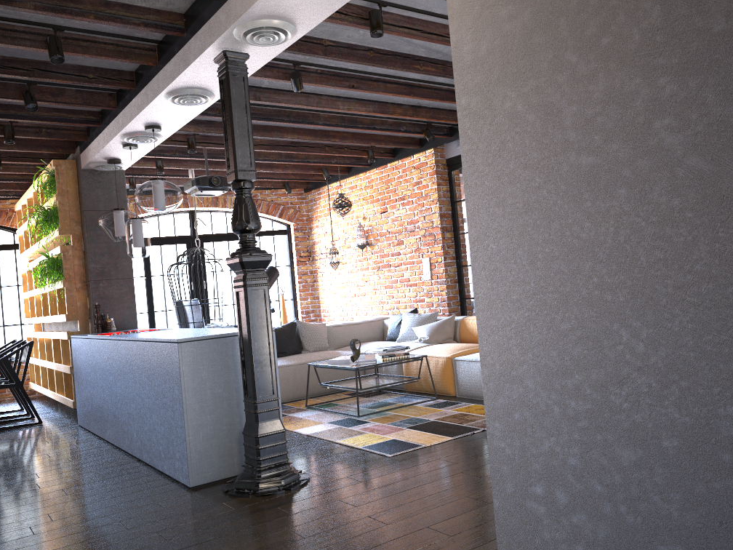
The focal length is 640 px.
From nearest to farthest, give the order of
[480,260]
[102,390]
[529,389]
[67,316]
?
[529,389] < [480,260] < [102,390] < [67,316]

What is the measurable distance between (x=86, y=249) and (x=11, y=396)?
357cm

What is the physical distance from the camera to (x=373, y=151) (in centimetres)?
776

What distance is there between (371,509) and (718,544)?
1.81 metres

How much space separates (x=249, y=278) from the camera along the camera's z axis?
3.51m

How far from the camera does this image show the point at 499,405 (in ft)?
6.34

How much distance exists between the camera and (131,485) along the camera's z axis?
3.77 m

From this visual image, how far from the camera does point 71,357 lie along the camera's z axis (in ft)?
20.1

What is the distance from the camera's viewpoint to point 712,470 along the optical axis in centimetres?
142

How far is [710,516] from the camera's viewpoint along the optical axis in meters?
1.43

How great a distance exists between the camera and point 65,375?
649cm

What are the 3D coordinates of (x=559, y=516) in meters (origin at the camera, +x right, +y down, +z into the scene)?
(0.53, 0.66, 1.77)

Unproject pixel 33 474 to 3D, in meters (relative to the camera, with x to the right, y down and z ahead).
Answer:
(-2.21, 1.32, 4.26)

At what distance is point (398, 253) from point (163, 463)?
466 centimetres

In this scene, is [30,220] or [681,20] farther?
[30,220]

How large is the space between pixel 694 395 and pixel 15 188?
8.21 m

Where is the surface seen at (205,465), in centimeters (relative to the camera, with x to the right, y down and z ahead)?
(-91, 107, 363)

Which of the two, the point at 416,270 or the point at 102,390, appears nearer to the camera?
the point at 102,390

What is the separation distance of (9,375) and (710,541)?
677cm

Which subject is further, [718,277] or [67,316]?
[67,316]

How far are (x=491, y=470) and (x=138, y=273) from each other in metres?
45.8

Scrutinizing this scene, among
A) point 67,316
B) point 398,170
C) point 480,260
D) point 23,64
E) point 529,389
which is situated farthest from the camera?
point 398,170

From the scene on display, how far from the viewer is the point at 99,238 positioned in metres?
6.21
